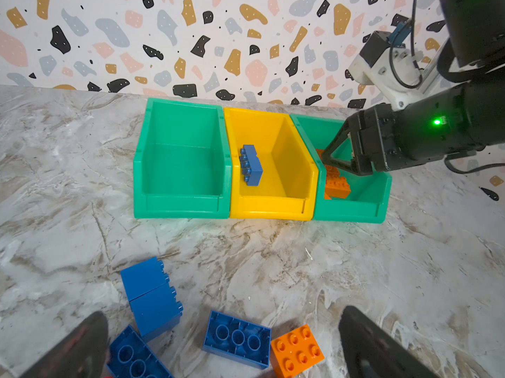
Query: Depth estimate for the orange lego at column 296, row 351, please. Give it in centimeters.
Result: about 22.9 centimeters
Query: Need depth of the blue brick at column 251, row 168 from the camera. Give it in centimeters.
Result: about 37.2 centimeters
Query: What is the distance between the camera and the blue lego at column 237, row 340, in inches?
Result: about 9.1 inches
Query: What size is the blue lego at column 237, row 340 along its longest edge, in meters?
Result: about 0.063 meters
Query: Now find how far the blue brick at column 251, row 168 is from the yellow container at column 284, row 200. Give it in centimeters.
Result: about 7.8 centimeters
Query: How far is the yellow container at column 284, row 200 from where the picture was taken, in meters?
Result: about 0.320 meters
